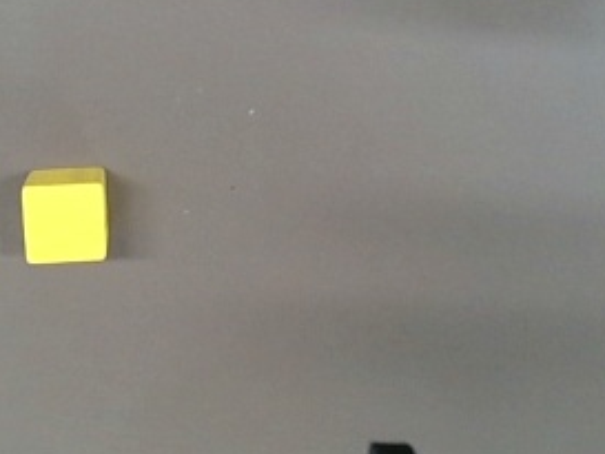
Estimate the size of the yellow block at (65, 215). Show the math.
Physical span: about 5.8 cm
Endpoints: (65, 169), (65, 262)
Apparent span = 262 - 169 = 93 px
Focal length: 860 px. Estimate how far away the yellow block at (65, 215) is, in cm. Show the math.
Distance = focal length * physical span / apparent span = 860 * 5.8 / 93 = 53.6 cm
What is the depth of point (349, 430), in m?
0.61
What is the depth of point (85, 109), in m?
0.56
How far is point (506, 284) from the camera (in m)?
0.59
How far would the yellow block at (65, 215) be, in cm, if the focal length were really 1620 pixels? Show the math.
Distance = focal length * physical span / apparent span = 1620 * 5.8 / 93 = 101.0 cm
